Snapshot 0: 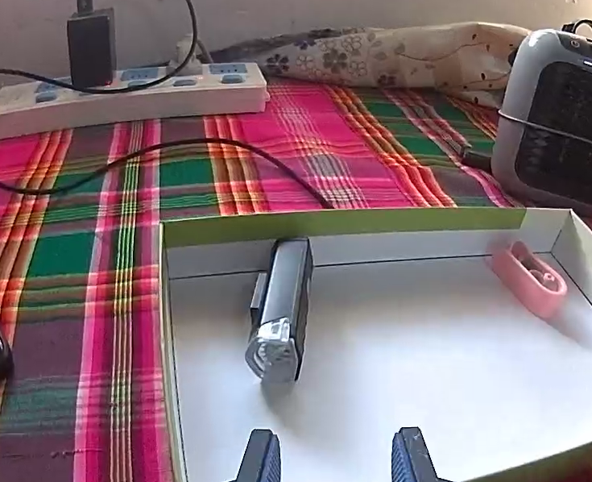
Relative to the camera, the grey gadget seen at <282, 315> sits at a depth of 7.6 inches.
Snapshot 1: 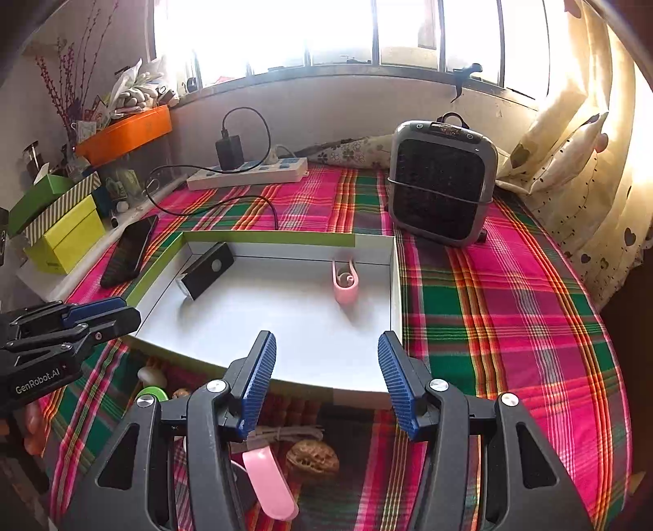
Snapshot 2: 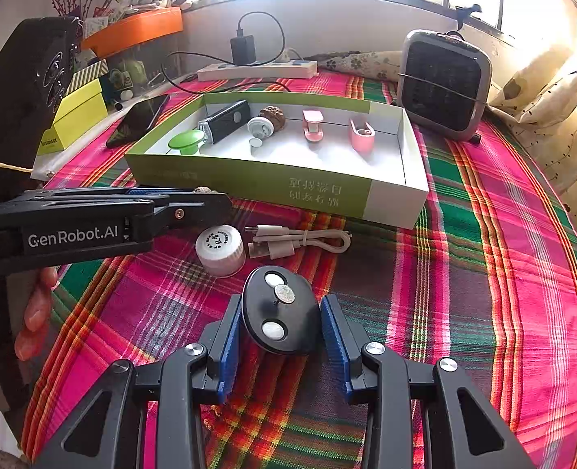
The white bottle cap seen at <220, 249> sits 5.2 inches from the camera.
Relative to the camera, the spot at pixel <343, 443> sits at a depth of 3.2 inches.
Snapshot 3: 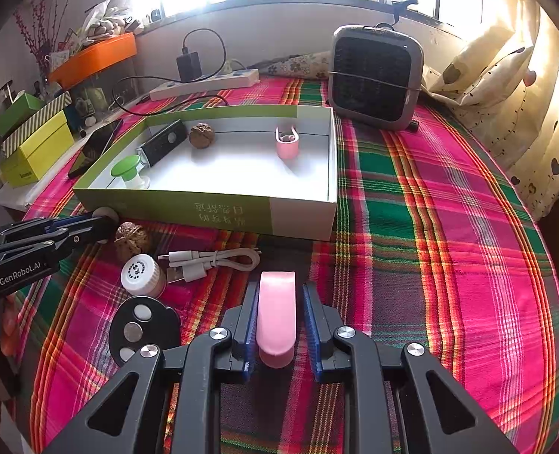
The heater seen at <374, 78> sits 8.4 inches from the camera.
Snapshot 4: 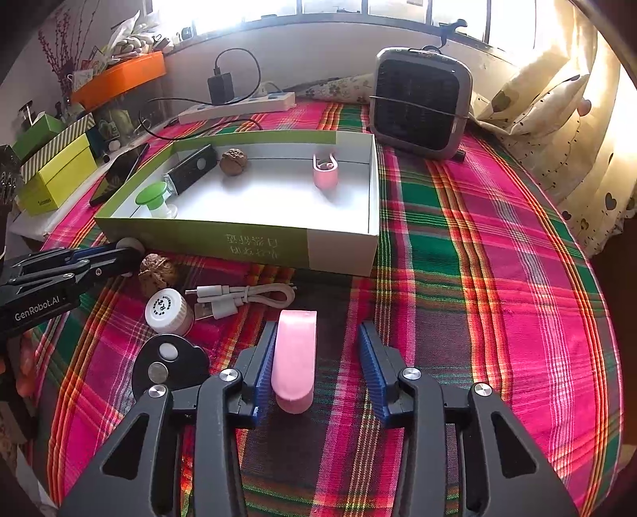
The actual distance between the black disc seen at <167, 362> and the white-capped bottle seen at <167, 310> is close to 1.2 inches.
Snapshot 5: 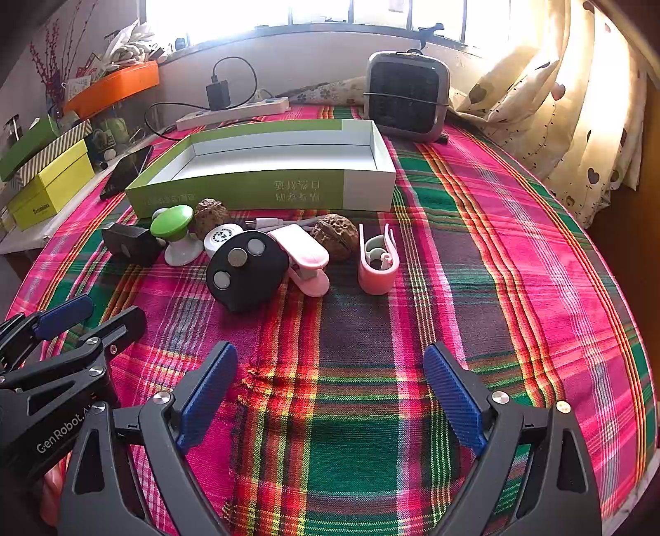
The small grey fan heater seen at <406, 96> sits 10.4 inches from the camera.
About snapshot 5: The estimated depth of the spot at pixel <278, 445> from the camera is 3.5 inches.
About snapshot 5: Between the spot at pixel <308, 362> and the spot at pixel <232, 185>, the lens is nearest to the spot at pixel <308, 362>.
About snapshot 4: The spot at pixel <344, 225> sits 7.0 inches from the camera.
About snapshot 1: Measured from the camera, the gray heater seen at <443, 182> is 8.8 inches away.
